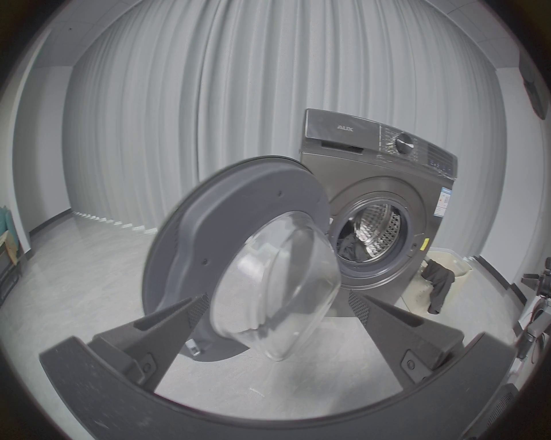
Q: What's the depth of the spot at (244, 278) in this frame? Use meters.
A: Its depth is about 0.183 m.
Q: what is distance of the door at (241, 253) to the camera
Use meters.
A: I'd estimate 0.185 m.
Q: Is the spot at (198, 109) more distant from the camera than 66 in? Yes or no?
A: No.
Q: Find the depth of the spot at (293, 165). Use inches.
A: That's 8.4 in.
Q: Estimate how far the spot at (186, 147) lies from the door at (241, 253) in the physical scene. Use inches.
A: That's roughly 40.5 in.
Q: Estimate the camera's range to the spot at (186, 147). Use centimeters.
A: I'd estimate 86.2 cm.
